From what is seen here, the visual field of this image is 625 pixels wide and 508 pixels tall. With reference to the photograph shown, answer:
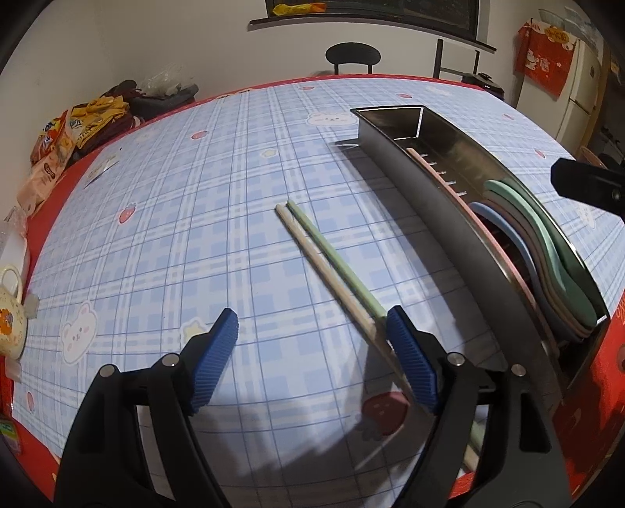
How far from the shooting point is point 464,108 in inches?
13.05

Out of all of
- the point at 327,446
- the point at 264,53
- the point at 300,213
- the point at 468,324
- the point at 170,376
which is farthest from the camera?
the point at 264,53

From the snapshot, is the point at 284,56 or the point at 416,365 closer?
the point at 416,365

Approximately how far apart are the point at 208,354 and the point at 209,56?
1.27 meters

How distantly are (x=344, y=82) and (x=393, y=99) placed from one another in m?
0.13

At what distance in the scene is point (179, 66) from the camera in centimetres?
76.5

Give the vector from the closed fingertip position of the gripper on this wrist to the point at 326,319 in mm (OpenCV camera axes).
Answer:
(8, 4, 1)

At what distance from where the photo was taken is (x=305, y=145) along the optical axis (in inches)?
9.55

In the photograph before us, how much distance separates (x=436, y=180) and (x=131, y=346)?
0.23 m

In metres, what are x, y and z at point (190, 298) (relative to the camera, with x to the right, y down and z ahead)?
(-0.081, 0.032, 0.144)

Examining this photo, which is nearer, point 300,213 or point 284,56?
point 300,213

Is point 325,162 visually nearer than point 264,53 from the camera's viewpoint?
Yes

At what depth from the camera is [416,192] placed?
6.42 inches

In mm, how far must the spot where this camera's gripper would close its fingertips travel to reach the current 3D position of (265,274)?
42

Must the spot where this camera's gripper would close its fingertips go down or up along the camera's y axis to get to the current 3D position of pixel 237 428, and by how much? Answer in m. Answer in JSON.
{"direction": "down", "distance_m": 0.058}

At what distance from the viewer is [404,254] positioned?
153mm

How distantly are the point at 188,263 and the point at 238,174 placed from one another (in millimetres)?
106

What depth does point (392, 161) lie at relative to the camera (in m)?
0.18

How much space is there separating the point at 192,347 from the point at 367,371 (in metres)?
0.09

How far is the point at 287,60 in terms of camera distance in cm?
90.7

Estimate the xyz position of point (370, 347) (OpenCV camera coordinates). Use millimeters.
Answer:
(31, 52, 120)

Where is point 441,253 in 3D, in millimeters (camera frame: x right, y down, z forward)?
(90, 2, 152)

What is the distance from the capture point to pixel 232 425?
9.7 cm

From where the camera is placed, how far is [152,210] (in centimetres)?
20.3

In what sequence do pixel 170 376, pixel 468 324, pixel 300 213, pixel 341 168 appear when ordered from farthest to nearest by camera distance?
pixel 341 168
pixel 300 213
pixel 468 324
pixel 170 376

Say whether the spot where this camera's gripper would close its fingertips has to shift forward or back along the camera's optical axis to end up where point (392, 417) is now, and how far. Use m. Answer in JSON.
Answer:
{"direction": "back", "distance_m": 0.035}

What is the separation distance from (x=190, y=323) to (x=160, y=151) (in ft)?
0.94
